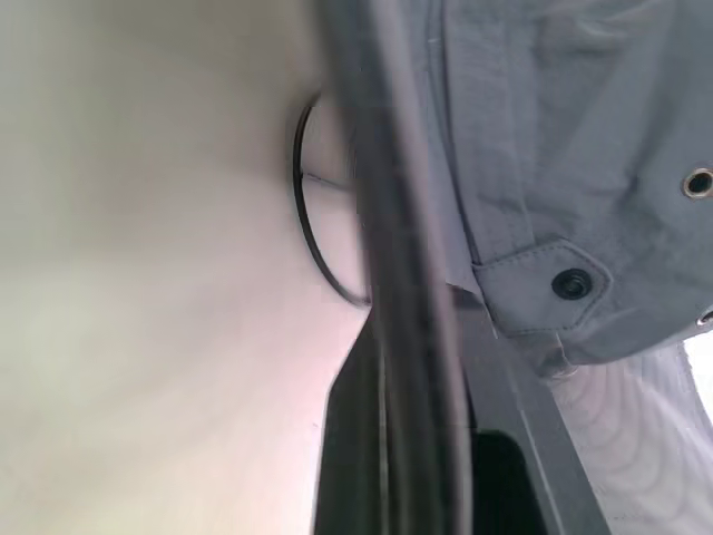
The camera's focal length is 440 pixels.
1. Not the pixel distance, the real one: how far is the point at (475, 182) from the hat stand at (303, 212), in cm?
13.8cm
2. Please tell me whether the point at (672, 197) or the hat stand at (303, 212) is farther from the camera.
the hat stand at (303, 212)
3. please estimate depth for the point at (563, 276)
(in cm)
11.7cm
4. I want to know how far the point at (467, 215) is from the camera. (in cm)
11.3cm
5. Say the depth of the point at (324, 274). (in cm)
24.4cm
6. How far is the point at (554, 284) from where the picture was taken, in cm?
11.8cm
